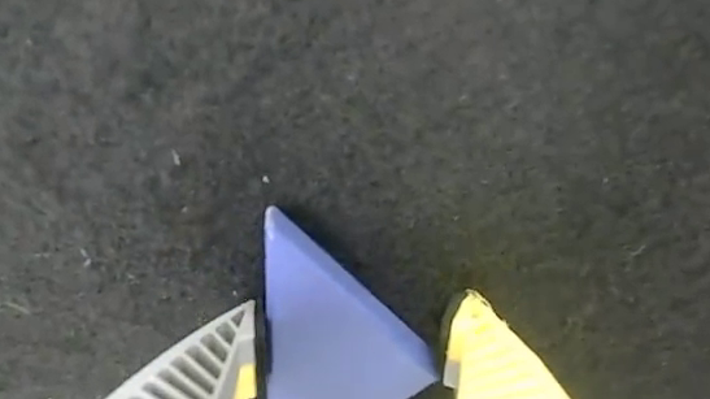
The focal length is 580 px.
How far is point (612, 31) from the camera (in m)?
0.096
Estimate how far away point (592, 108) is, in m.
0.102
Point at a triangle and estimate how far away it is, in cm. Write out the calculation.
Position in the image: (348, 361)
Endpoints: (270, 345), (423, 343)
Apparent size = sqrt((423 - 270)^2 + (345 - 343)^2) = 153 px
Actual size: about 3.2 cm
Distance = focal length * actual size / apparent size = 580 * 3.2 / 153 = 12.1 cm
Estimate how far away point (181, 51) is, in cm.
10.0
